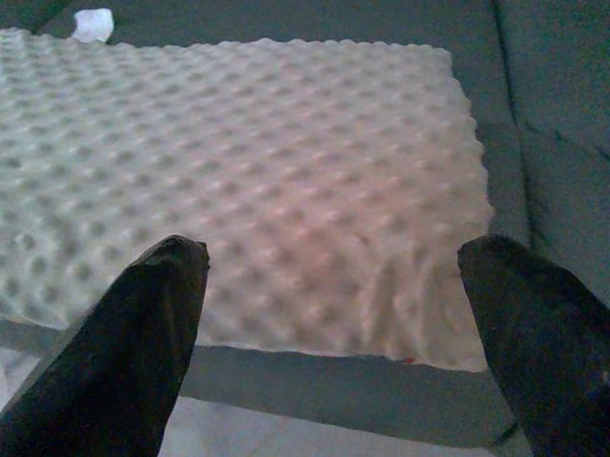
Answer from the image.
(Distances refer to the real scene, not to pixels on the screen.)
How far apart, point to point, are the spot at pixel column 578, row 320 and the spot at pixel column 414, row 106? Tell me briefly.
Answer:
About 226 mm.
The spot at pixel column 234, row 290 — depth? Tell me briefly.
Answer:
Its depth is about 203 mm.
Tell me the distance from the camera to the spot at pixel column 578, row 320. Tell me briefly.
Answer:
Maybe 63 mm.
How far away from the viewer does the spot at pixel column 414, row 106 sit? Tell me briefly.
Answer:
Roughly 266 mm from the viewpoint.
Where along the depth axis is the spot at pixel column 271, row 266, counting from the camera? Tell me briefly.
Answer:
205 mm or so.
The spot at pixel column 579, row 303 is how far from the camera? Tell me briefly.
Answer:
Depth: 66 mm.
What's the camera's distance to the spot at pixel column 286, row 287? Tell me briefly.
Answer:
201 mm or so.
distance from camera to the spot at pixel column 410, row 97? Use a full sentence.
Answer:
The camera is 272 mm from the spot at pixel column 410, row 97.
